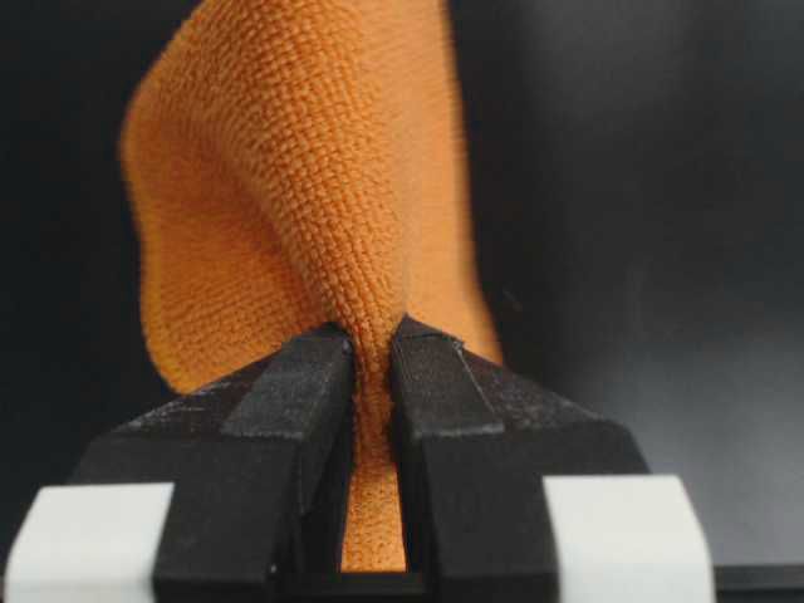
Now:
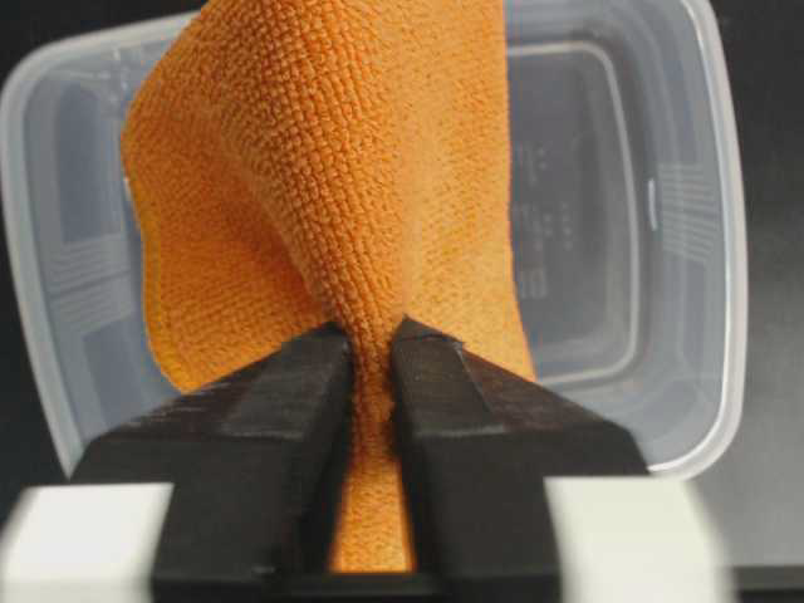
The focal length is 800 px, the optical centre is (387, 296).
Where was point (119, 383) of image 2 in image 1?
out of view
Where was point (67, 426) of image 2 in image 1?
out of view
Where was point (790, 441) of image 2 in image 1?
out of view
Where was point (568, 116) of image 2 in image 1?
out of view
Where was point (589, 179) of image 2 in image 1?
out of view
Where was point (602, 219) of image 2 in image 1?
out of view
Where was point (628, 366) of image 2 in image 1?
out of view
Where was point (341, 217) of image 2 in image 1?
moved
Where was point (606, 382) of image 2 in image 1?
out of view
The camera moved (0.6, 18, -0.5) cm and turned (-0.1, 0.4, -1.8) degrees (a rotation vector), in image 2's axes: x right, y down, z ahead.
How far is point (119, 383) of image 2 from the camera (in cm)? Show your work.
Match in image 1: out of view, so can't triangulate
Estimated depth ≈ 27.8 cm
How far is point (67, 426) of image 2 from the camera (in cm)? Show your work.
Match in image 1: out of view, so can't triangulate
Estimated depth ≈ 25.5 cm
